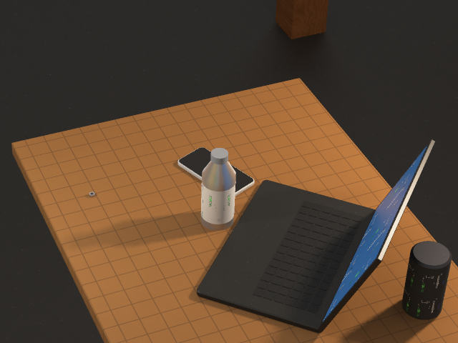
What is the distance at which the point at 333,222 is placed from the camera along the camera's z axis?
2.187 m

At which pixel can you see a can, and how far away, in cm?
[426,280], 196.2 cm

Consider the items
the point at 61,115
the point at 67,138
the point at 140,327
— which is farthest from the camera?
the point at 61,115

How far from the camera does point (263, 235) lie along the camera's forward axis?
7.068 feet

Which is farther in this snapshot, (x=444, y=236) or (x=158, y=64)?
(x=158, y=64)

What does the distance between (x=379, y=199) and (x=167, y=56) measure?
216.4 cm

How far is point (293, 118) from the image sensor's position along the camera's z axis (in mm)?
2448

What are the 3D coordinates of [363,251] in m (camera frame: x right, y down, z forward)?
(0.222, 0.132, 2.036)

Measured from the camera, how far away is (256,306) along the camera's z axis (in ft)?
6.620

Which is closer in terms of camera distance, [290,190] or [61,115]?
[290,190]

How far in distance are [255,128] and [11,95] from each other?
1868 mm

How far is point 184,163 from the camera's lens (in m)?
2.310

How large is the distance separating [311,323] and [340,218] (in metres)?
0.270

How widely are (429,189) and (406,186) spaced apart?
5.915ft

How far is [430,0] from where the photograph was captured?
15.350 feet

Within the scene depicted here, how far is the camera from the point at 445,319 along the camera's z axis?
202.6 cm

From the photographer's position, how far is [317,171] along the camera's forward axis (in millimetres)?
2319

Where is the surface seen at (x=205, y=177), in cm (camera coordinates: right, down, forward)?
(-4.1, 1.0, 212.2)
